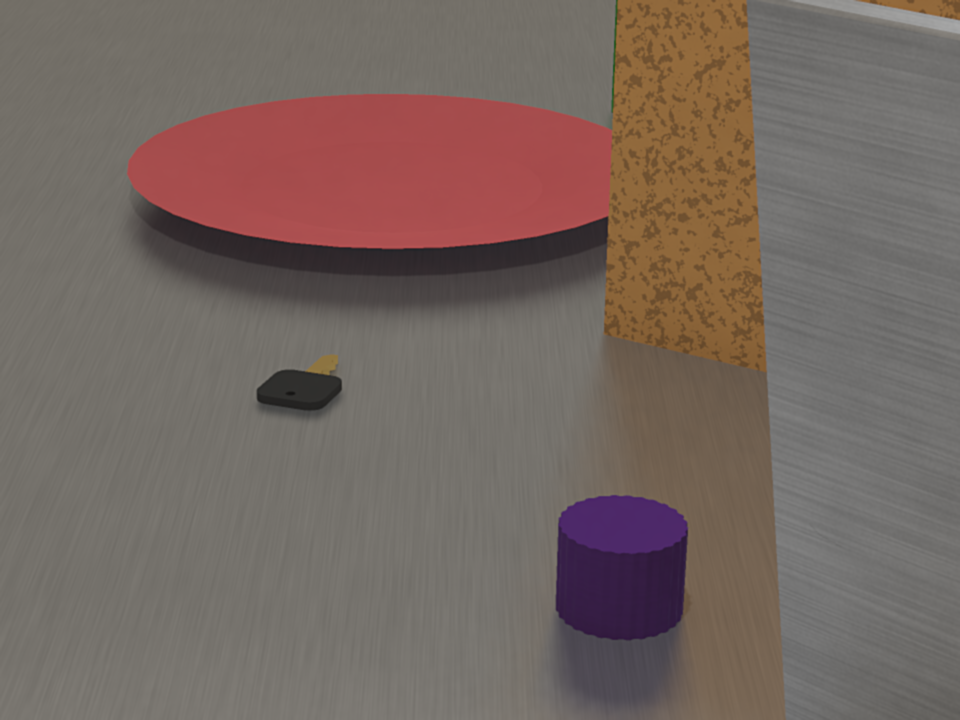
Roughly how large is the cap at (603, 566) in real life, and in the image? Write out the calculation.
Actual size ~ 3.9 cm
Endpoints: (557, 565), (685, 569)
Size in pixels = sqrt((685 - 557)**2 + (569 - 565)**2) = 128 px
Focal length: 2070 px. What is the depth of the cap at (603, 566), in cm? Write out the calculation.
Depth = focal length * actual size / size in pixels = 2070 * 3.9 / 128 = 63.1 cm
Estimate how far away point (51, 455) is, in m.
0.745
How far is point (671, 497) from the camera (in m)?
0.722
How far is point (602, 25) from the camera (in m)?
1.385
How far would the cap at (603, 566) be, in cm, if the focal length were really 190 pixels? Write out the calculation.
Depth = focal length * actual size / size in pixels = 190 * 3.9 / 128 = 5.8 cm
